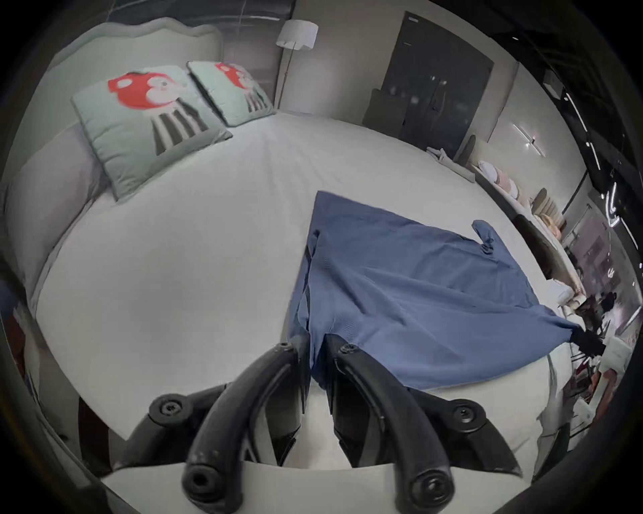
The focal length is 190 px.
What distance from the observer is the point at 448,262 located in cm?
26.7

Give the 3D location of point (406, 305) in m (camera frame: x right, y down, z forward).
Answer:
(0.098, 0.057, 0.204)

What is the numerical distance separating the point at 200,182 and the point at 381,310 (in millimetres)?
379

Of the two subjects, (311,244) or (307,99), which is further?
(307,99)

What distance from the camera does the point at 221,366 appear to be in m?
0.139

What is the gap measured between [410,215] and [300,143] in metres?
0.407

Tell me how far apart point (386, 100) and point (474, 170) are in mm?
1710

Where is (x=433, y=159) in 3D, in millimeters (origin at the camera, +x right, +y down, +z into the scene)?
(676, -592, 933)

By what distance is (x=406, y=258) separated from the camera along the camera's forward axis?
0.253 meters

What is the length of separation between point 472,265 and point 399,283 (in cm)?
18.8

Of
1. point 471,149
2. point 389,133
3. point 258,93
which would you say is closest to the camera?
point 258,93

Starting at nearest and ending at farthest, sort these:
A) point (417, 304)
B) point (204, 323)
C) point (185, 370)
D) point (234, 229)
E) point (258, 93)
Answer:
1. point (185, 370)
2. point (204, 323)
3. point (417, 304)
4. point (234, 229)
5. point (258, 93)

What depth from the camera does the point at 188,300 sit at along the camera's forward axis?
0.169m

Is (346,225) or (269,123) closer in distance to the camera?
(346,225)

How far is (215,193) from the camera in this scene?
29.1 centimetres

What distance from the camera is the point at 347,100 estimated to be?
1.944 metres

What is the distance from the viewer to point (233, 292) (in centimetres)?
19.0

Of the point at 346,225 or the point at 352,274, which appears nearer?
the point at 352,274

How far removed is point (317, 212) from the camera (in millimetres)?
301

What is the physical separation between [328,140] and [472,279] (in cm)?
63.7

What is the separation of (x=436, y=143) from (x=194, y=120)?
3.094 m

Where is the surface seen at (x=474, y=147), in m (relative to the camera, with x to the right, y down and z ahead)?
(2.246, -1.605, 1.892)

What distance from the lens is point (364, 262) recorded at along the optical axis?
0.234 m
